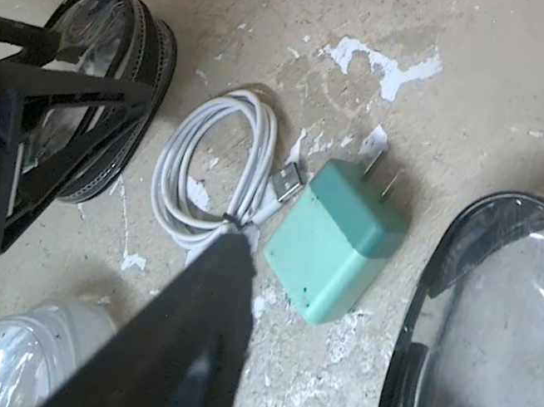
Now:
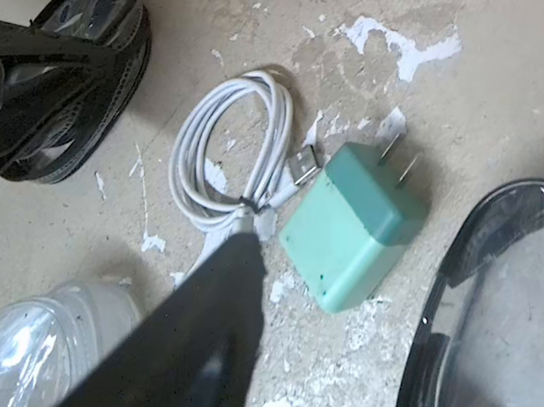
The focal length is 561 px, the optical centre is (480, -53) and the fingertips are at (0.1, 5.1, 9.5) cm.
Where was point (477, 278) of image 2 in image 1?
[455, 289]
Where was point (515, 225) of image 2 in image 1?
[492, 236]
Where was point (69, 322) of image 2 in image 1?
[48, 341]
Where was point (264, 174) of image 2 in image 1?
[247, 192]
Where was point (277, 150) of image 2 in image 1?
[261, 168]
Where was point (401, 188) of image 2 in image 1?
[383, 203]
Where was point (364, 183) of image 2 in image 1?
[348, 197]
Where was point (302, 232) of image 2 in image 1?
[285, 247]
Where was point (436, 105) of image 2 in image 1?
[417, 123]
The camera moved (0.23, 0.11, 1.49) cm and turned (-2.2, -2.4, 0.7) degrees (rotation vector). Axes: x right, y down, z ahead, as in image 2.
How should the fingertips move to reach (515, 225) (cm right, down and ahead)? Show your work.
In image 1: (492, 236)
Lens distortion: small
Without the rotation = (492, 236) rotated by (2.2, 2.4, -0.7) degrees = (518, 209)
Disparity in y = 209 - 225 = -16 px
Pixels from centre = 209 - (-53) = 262 px
Depth = (focal length × move down - pixels from centre × move ahead) / disparity = (561 × 0.11 - 262 × 1.49) / (-16) = (61.71 - 390.38) / (-16) = -328.67 / (-16) = 20.5 cm
Right of the camera ≈ 1.3 cm
Down from the camera ≈ 9.5 cm
From the fingertips = (right, down, depth) - fingertips = (1.3, 9.5, 20.5) - (0.1, 5.1, 9.5) = (1.2, 4.4, 11.0) cm
If I closed now, would that point be between the fingertips? no
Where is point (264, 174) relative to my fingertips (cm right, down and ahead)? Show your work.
In image 1: (247, 192)
Lens distortion: small
Without the rotation = (247, 192) rotated by (2.2, 2.4, -0.7) degrees = (280, 166)
Disparity in x = 280 - 264 = 16 px
Pixels from centre = 280 - 480 = -200 px
Depth = (focal length × move right - pixels from centre × move ahead) / disparity = (561 × 0.23 - (-200) × 1.49) / 16 = (129.03 - (-298)) / 16 = 427.03 / 16 = 26.7 cm
Right of the camera ≈ -10.3 cm
Down from the camera ≈ 10.1 cm
From the fingertips = (right, down, depth) - fingertips = (-10.3, 10.1, 26.7) - (0.1, 5.1, 9.5) = (-10.4, 5.0, 17.2) cm
If I closed now, would that point be between the fingertips? no
